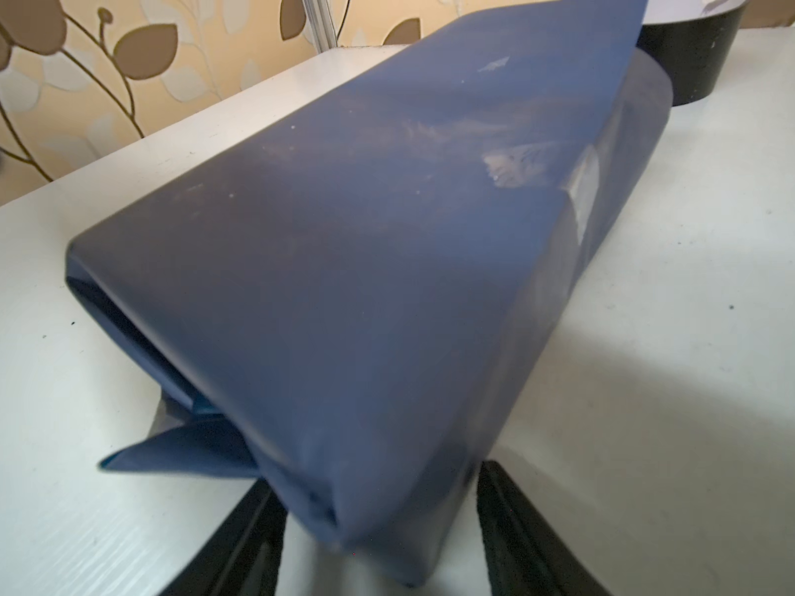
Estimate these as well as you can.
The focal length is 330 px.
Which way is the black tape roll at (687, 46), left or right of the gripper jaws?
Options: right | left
right
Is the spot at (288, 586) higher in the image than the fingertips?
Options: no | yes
no
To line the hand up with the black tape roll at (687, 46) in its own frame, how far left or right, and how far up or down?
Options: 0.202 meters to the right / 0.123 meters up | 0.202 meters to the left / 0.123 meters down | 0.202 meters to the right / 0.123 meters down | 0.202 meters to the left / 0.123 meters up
0.202 meters to the right / 0.123 meters up
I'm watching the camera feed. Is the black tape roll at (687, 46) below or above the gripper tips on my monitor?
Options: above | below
above
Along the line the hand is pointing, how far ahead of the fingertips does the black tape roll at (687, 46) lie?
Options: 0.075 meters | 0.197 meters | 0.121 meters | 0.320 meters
0.197 meters
